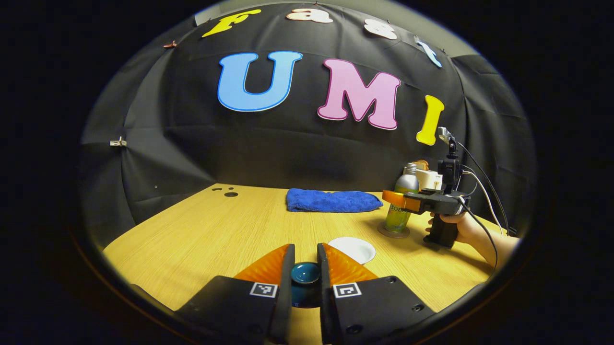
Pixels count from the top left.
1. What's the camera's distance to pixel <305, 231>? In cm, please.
33.2 centimetres
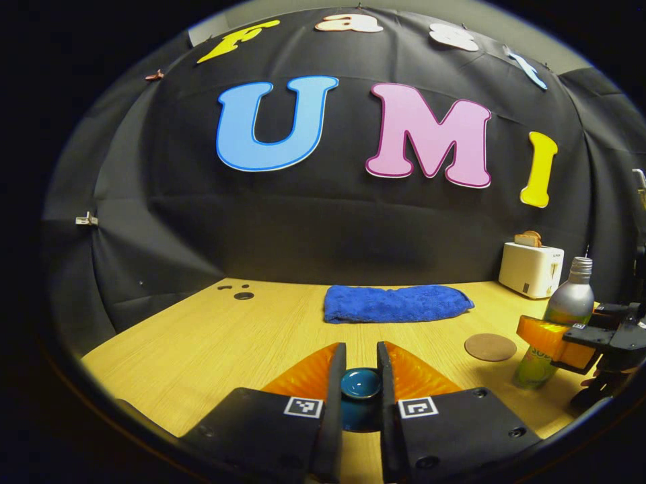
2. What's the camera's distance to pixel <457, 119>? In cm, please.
40.4 centimetres
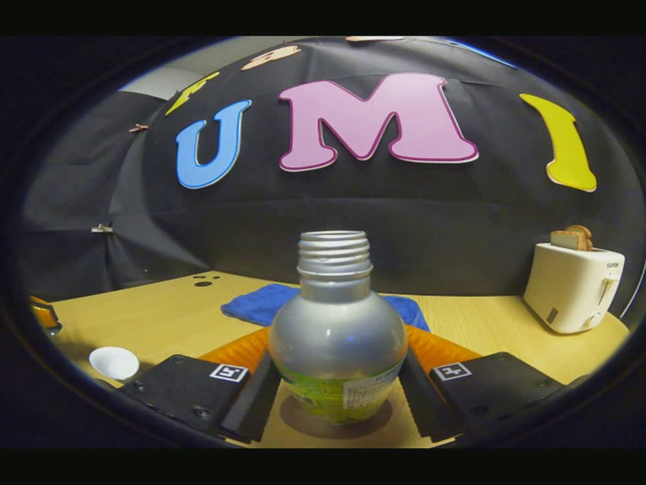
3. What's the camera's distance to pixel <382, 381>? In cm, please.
8.1 centimetres
